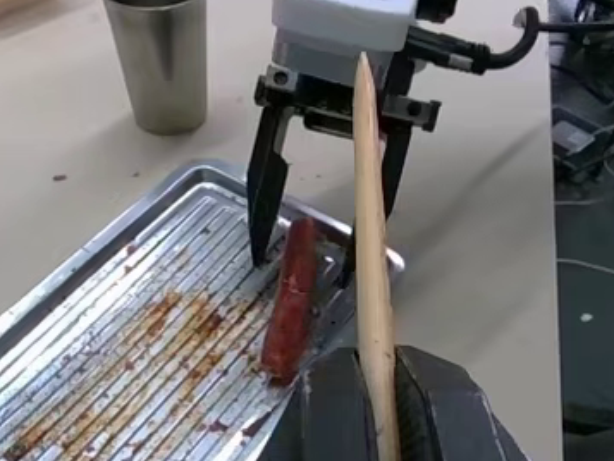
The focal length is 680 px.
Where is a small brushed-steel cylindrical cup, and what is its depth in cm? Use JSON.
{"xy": [164, 24], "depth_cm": 35.6}
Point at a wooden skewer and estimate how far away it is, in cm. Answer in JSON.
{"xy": [374, 296], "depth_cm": 10.4}
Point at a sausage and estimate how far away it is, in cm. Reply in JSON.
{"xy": [289, 322], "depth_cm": 29.8}
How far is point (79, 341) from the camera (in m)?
0.30
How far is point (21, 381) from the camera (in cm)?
28.4
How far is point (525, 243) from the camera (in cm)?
34.6
